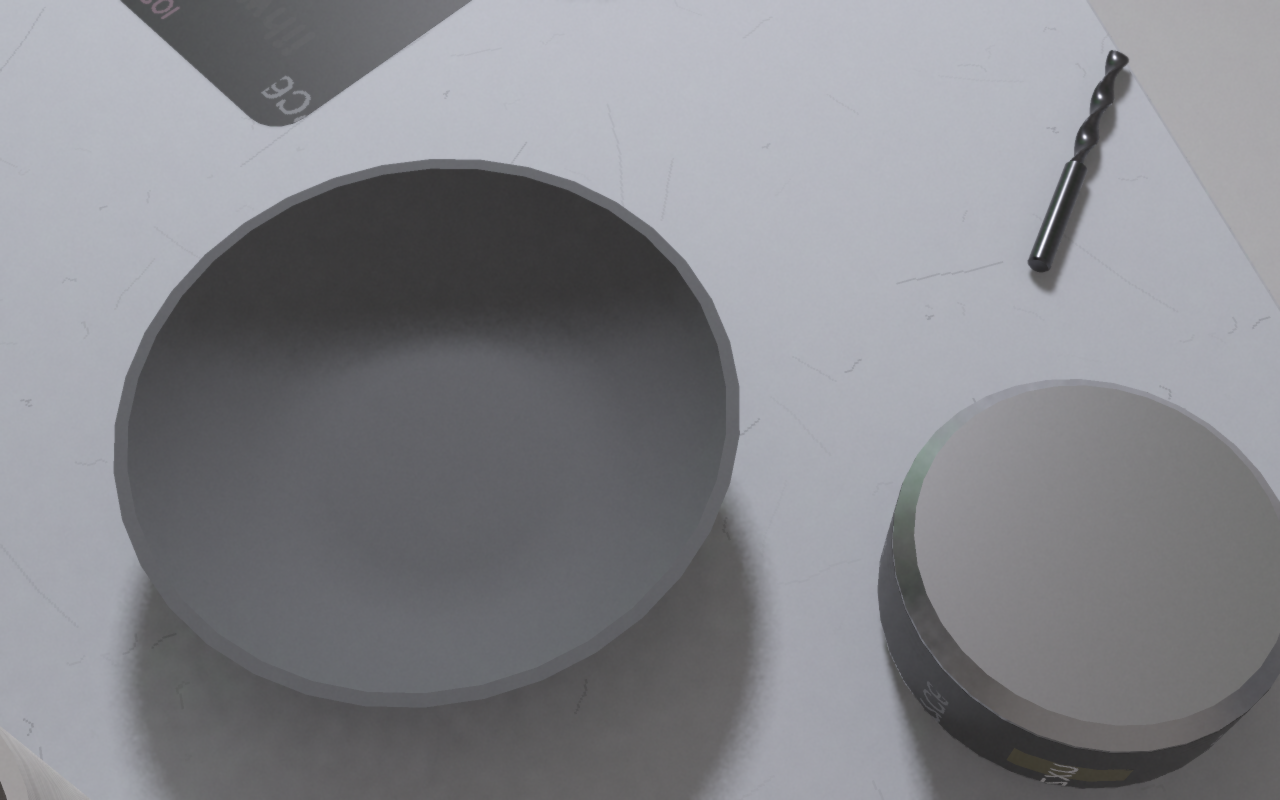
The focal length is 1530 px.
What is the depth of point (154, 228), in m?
0.405
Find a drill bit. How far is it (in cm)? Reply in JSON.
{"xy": [1075, 169], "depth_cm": 40.2}
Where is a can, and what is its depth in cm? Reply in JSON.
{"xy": [1083, 583], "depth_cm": 31.3}
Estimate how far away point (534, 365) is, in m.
0.377
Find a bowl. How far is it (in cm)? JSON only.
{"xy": [426, 433], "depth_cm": 36.8}
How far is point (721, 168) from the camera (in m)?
0.412
